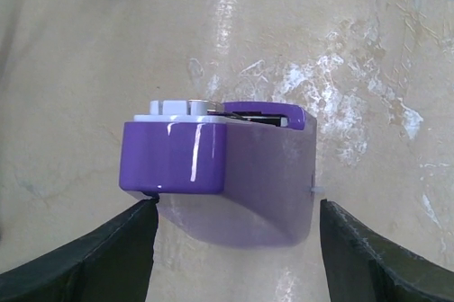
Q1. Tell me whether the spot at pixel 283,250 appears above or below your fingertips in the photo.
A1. Below

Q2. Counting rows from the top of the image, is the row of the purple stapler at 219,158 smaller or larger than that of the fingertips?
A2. Smaller

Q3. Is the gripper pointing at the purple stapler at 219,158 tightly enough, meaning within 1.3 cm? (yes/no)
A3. No

